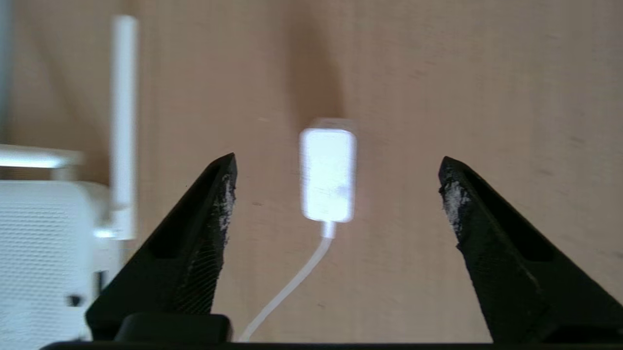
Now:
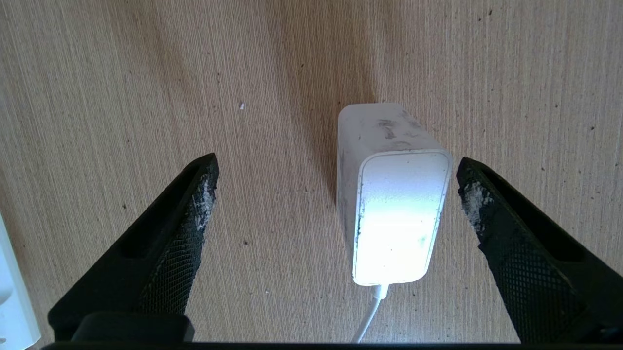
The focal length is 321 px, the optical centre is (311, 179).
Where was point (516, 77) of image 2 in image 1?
[442, 95]
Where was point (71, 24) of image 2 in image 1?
[183, 54]
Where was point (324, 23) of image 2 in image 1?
[317, 58]
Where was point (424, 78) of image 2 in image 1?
[377, 92]
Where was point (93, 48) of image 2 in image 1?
[191, 67]
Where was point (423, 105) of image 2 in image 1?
[376, 109]
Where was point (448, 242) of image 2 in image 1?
[393, 207]
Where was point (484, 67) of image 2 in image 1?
[419, 88]
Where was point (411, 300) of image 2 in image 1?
[364, 249]
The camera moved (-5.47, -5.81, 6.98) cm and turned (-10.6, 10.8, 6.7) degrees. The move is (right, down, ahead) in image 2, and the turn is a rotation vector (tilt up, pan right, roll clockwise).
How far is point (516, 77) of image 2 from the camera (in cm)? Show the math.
Match in image 1: (442, 95)
Lens distortion: small
Corrected for the turn = (442, 95) rotated by (10.6, -10.8, -6.7) degrees = (368, 22)
Shift in x = 368 - 516 = -148 px
Pixels from centre = 368 - 311 = 57 px
Depth = (focal length * move right - pixels from centre * move ahead) / shift = (321 * (-5.47) - 57 * 6.98) / (-148) = (-1755.87 - 397.86) / (-148) = -2153.73 / (-148) = 14.6 cm
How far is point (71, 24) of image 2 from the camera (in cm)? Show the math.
Match in image 1: (183, 54)
Lens distortion: small
Corrected for the turn = (183, 54) rotated by (10.6, -10.8, -6.7) degrees = (67, -16)
Shift in y = -16 - 24 = -40 px
Pixels from centre = -16 - 179 = -195 px
Depth = (focal length * move down - pixels from centre * move ahead) / shift = (321 * (-5.81) - (-195) * 6.98) / (-40) = (-1865.01 - (-1361.1)) / (-40) = -503.91 / (-40) = 12.6 cm
